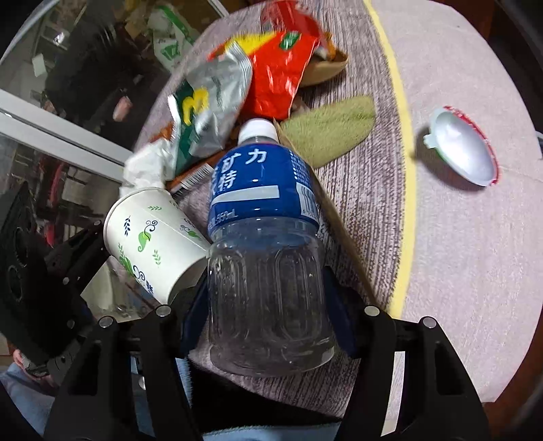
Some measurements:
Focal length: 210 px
Q1. Please estimate how far the green leaf-shaped scrap located at (x=332, y=129) lies from pixel (x=374, y=295).
A1. Roughly 0.120 metres in a straight line.

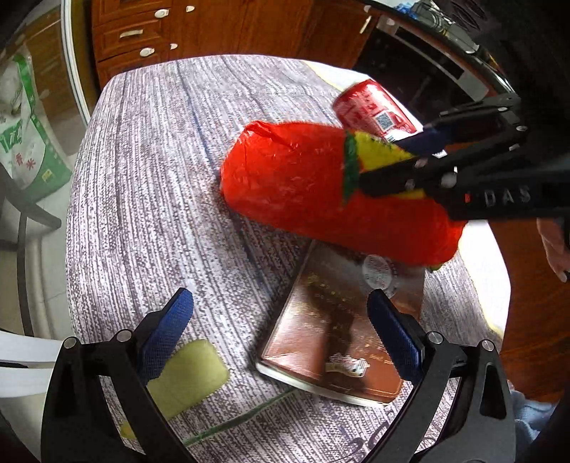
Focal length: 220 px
Q2. Please estimate how far the brown packet located at (x=331, y=342) lies from the grey cloth-covered table located at (x=160, y=160).
A2. Roughly 0.188 metres in a straight line.

